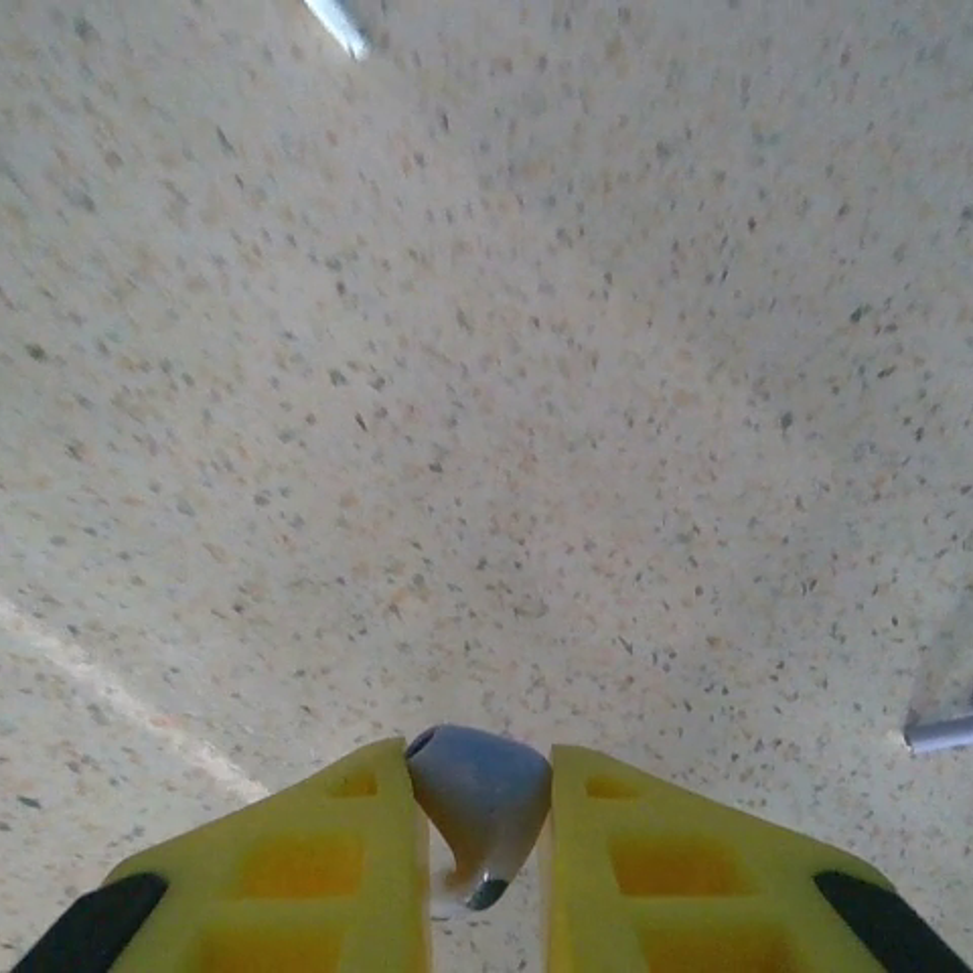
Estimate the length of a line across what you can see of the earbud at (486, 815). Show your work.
True size ≈ 1.9 cm
Endpoints: (472, 727), (500, 895)
Apparent size = √((500 - 472)² + (895 - 727)²) = 170 px
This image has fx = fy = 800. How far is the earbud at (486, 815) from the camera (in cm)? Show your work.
Depth = focal length × true size / apparent size = 800 × 1.9 / 170 = 8.9 cm
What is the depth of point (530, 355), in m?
0.192
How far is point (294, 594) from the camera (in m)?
0.194
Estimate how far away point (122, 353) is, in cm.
18.7
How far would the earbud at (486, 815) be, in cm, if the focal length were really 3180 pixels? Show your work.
Depth = focal length × true size / apparent size = 3180 × 1.9 / 170 = 35.5 cm
